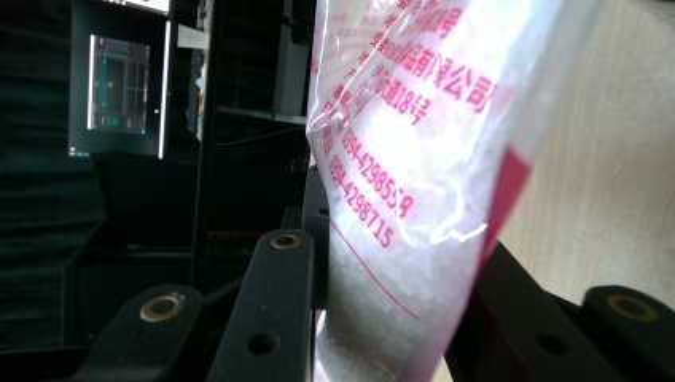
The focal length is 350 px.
Relative to the bag at column 398, row 159, how far back does pixel column 94, row 191 sit?
A: 110 cm
B: 179 cm
-> B
Relative to pixel column 379, row 218, how far back does pixel column 226, row 194 sit?
A: 152 cm
B: 79 cm
-> A
How far off is pixel column 226, row 194 from the bag at column 398, row 159?
A: 636 cm
B: 320 cm
C: 161 cm
-> C
Q: distance between pixel column 459, row 366 and pixel column 360, row 209?
A: 1 cm
B: 4 cm
C: 2 cm
-> B
Guess how far pixel column 360, row 209 is from the lens.
A: 14 cm
B: 27 cm
C: 7 cm
-> C
Could you check if pixel column 459, row 366 is closer to the camera than 3 cm?
A: Yes
B: No
-> B
